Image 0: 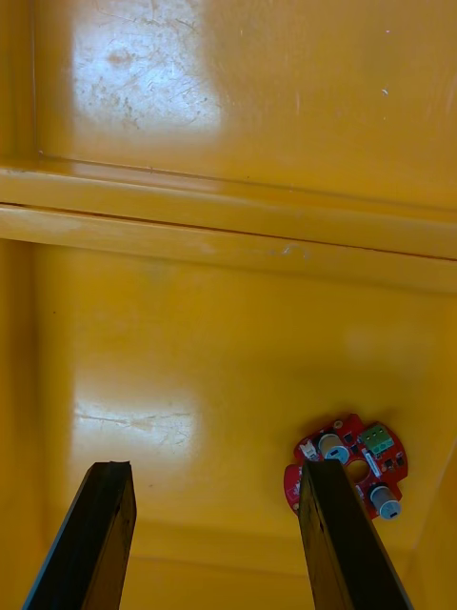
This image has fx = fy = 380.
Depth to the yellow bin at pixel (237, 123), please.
20.9 centimeters.
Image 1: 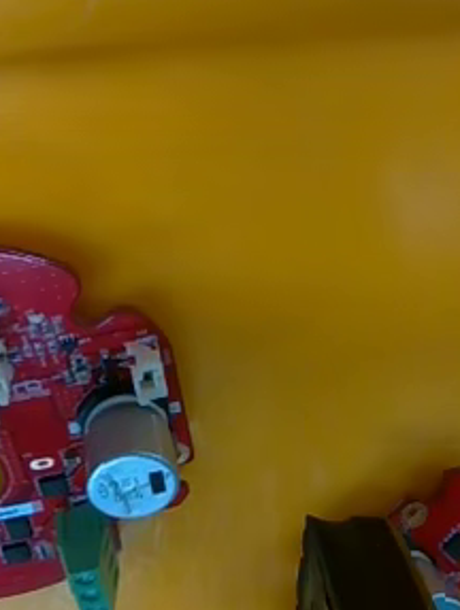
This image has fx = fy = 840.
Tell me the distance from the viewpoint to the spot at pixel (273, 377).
17.4 centimeters.
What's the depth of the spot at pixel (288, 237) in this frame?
15.9 centimeters.
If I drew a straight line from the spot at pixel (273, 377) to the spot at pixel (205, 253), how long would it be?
3.1 centimeters.
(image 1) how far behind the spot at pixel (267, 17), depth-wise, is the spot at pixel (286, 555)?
11.8 centimeters.
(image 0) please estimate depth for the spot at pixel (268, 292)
23.6 centimeters.
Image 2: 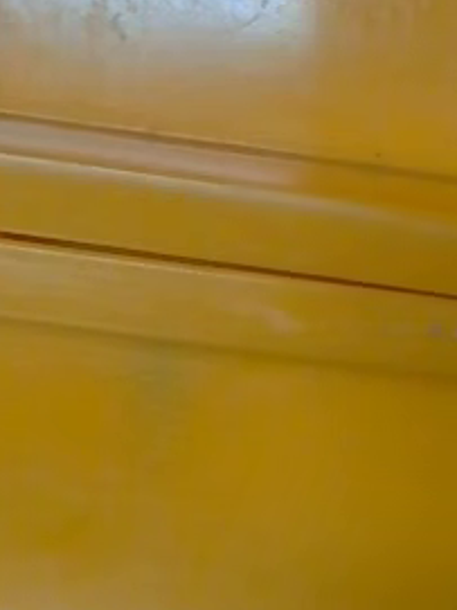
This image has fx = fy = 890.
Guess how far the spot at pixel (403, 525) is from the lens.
23.8 centimeters.
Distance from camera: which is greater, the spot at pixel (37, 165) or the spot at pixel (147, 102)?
The spot at pixel (147, 102).
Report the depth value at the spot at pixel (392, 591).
24.2 centimeters.
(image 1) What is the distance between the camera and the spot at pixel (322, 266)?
16.4 centimeters.
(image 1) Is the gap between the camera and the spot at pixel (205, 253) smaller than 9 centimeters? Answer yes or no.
No.
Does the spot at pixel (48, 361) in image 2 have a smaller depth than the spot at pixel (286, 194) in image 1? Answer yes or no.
No.
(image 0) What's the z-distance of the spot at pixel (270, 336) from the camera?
24.5 centimeters.
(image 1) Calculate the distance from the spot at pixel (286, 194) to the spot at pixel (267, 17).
7.8 centimeters.
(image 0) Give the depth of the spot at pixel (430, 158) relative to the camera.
21.0 centimeters.
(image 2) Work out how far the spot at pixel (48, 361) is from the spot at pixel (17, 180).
8.3 centimeters.
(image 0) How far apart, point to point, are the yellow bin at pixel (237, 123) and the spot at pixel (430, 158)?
11.1 centimeters.
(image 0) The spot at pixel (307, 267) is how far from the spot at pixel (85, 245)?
10.0 centimeters.
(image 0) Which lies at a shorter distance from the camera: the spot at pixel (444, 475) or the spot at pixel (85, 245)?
The spot at pixel (85, 245).
